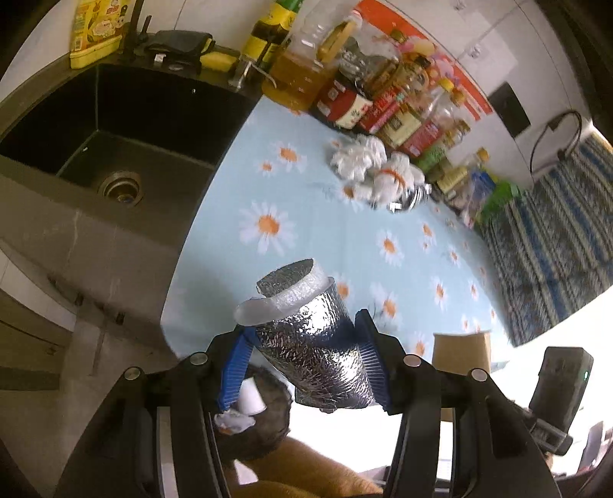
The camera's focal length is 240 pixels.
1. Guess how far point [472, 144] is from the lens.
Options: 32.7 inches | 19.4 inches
19.4 inches
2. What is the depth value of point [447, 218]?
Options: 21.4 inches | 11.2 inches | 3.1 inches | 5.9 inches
21.4 inches
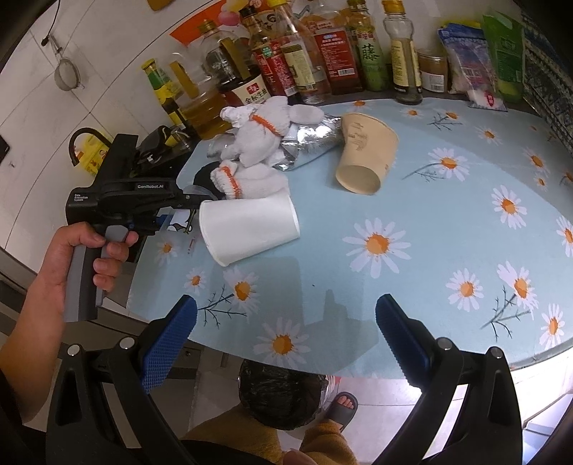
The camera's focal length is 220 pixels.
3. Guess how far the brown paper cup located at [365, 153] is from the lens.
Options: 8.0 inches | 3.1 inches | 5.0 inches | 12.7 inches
8.0 inches
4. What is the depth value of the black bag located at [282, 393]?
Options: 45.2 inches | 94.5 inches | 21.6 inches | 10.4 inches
21.6 inches
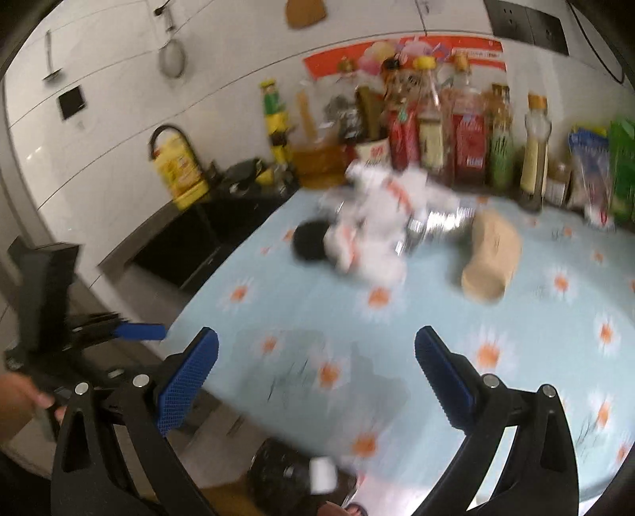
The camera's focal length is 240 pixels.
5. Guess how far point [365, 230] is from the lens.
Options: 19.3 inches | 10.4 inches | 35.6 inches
10.4 inches
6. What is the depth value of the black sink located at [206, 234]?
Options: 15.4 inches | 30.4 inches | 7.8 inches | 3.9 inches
30.4 inches
